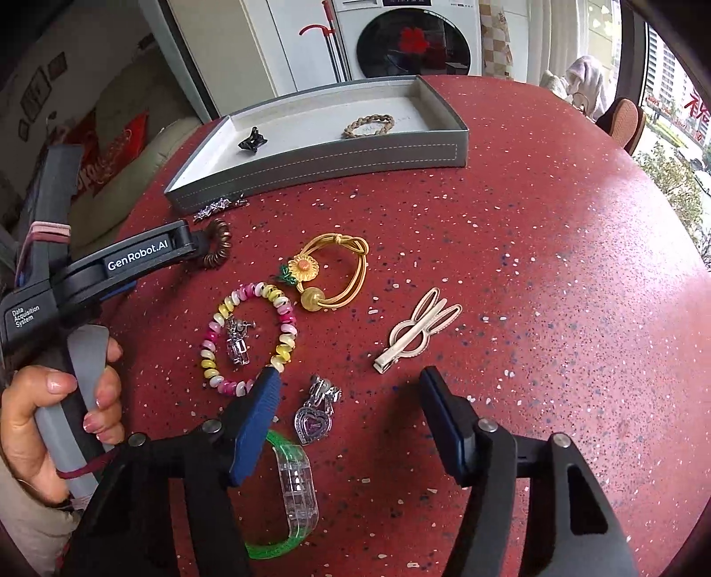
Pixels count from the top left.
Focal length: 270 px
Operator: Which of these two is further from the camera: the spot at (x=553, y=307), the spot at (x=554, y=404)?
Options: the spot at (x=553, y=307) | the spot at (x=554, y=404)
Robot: the spot at (x=553, y=307)
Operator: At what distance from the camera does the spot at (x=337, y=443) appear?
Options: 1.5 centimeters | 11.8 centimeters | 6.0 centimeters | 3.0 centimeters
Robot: 11.8 centimeters
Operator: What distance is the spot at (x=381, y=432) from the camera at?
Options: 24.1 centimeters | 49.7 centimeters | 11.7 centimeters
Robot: 11.7 centimeters
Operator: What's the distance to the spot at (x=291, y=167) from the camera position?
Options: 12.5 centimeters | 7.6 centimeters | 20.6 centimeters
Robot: 20.6 centimeters
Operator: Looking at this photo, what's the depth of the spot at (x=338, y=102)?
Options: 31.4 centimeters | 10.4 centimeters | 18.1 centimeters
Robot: 31.4 centimeters
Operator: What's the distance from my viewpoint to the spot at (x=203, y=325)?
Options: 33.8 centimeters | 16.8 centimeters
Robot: 16.8 centimeters
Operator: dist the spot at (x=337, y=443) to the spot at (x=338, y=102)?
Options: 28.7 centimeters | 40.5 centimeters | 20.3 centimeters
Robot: 40.5 centimeters
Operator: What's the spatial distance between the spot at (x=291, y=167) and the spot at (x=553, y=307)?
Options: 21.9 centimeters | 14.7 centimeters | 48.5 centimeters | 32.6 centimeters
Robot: 21.9 centimeters
